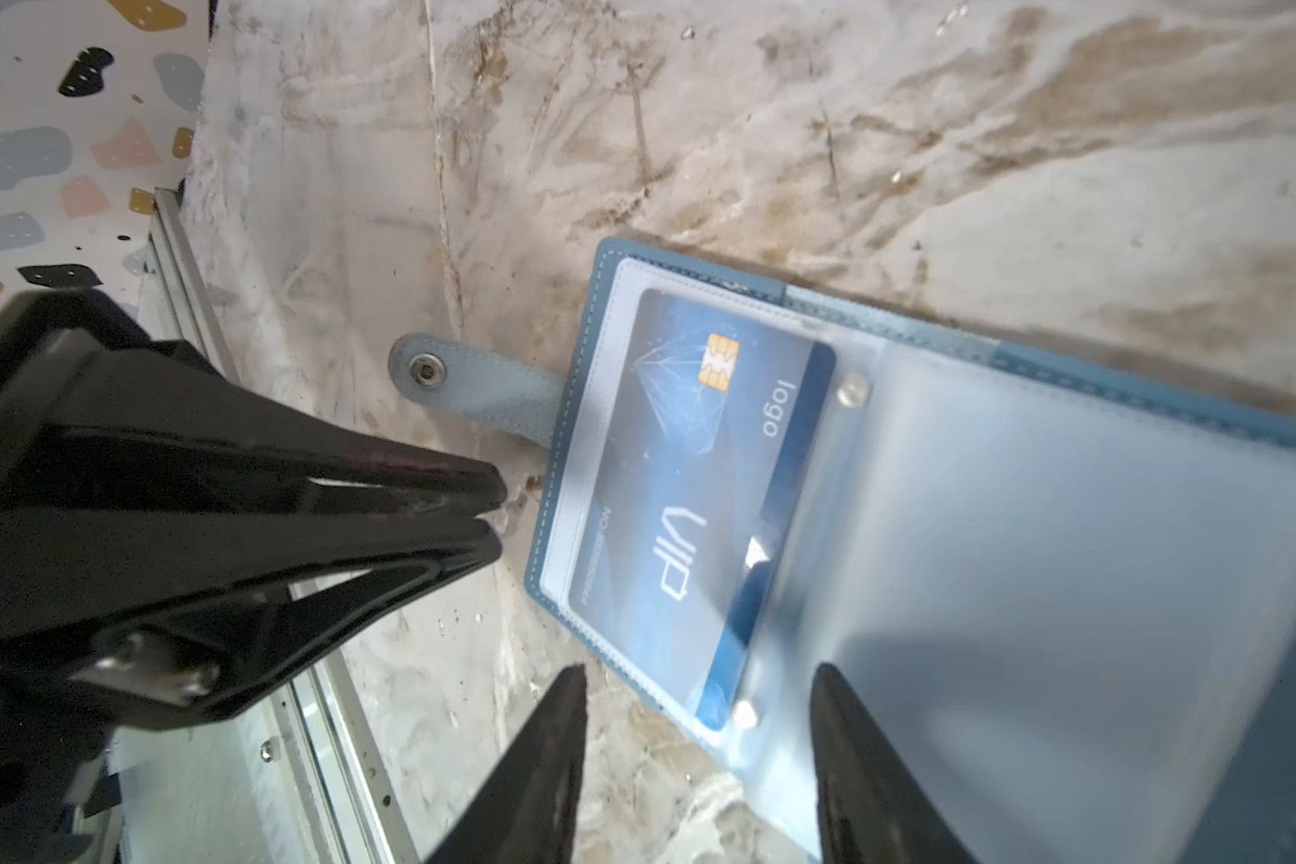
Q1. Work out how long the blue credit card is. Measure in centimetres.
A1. 8.5 centimetres

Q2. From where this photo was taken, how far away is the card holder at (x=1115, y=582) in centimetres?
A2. 7.9 centimetres

